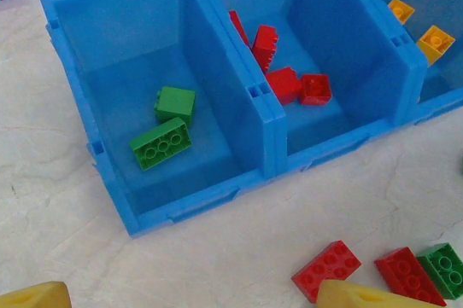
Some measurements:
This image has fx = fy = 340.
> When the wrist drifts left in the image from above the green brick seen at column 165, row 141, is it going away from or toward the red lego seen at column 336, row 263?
away from
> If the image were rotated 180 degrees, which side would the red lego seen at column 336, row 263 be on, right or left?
left
